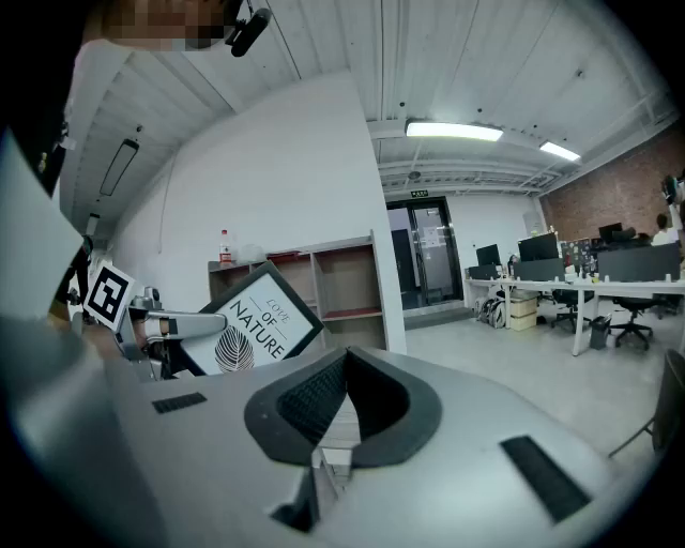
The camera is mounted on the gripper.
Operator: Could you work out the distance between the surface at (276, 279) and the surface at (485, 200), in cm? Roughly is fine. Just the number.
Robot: 463
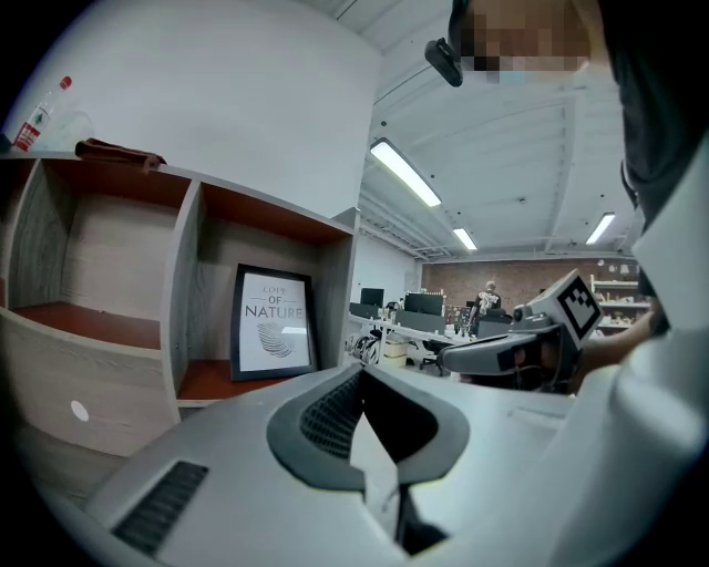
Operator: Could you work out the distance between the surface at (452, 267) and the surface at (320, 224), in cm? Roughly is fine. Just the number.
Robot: 522
